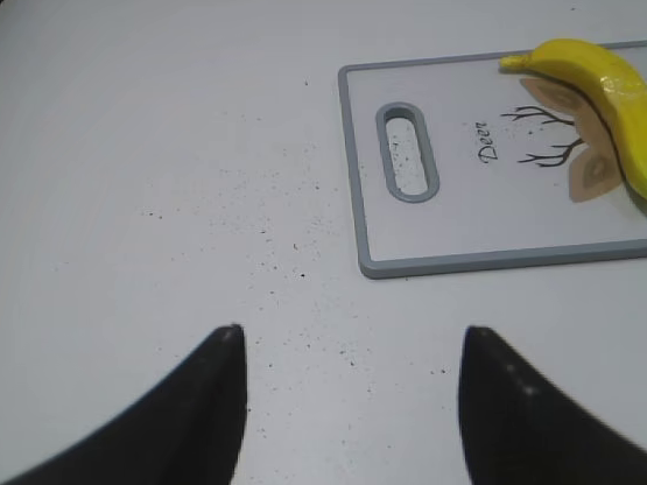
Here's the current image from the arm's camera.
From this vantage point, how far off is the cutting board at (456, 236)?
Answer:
16 inches.
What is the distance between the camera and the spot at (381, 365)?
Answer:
14 inches.
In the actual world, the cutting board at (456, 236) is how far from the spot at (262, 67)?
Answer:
10 inches.
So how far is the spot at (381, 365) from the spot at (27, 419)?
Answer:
8 inches.
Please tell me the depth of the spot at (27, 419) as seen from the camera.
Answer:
14 inches.
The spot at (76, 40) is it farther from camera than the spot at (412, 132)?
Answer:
Yes.
